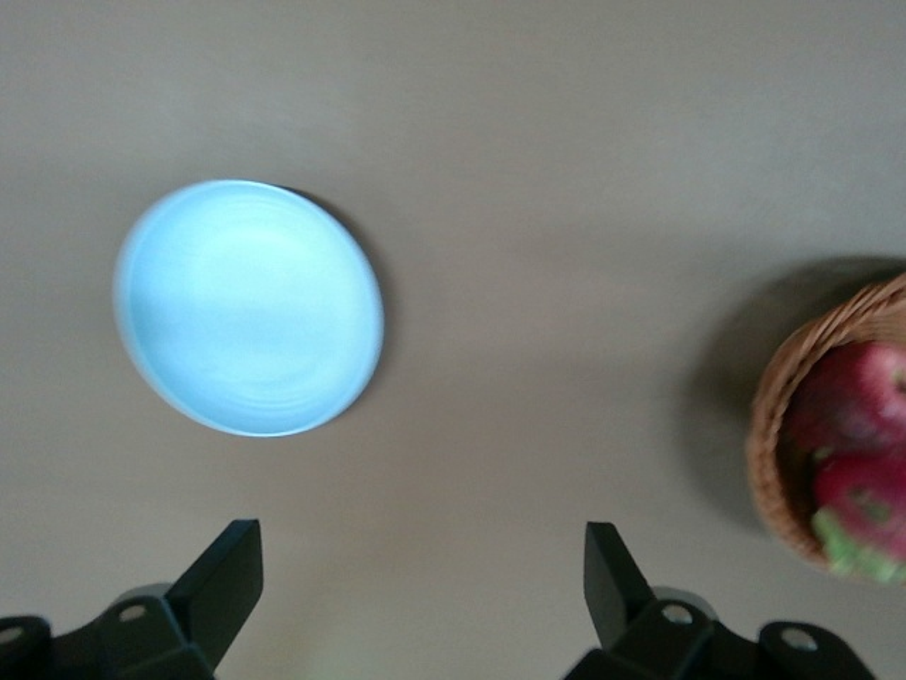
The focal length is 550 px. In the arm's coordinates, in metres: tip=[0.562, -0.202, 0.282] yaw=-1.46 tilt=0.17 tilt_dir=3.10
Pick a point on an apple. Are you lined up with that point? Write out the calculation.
Apple: pixel (845, 401)
Going straight down, the gripper lands at: (453, 333)
Error right in the image ≈ 0.254 m
Error up in the image ≈ -0.025 m
Image right, in the arm's axes = (cos(yaw), sin(yaw)) = (cos(-1.46), sin(-1.46)) = (0.111, -0.994)
Image up, in the arm's axes = (-sin(yaw), cos(yaw)) = (0.994, 0.111)
Move = error right · image right + error up · image up = 0.254 · (0.111, -0.994) + (-0.025) · (0.994, 0.111) = (0.003, -0.255) m
Goal = tip + move = (0.562, -0.202) + (0.003, -0.255) = (0.565, -0.457) m
Distance to move = √(0.003² + (-0.255)²) = 0.255 m
Lined up (within 0.02 m)? 0.255 ≥ 0.02, so no
